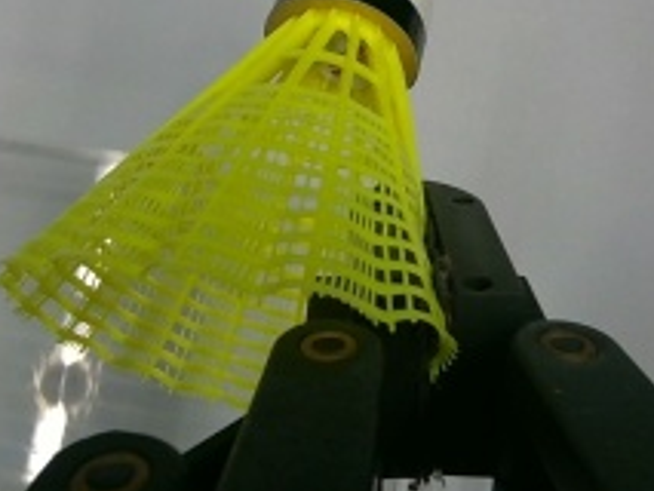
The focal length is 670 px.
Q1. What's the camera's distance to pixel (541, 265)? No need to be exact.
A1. 10 inches

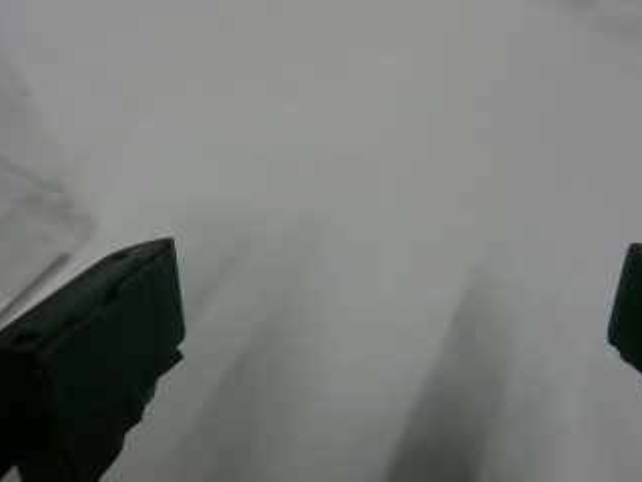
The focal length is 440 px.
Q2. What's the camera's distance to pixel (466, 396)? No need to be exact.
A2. 5 inches

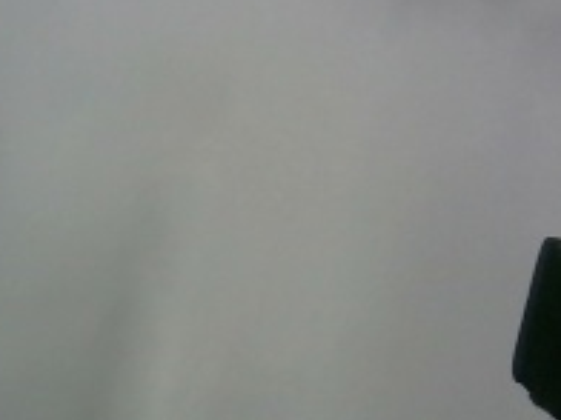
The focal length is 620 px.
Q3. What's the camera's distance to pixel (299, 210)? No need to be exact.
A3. 10 inches

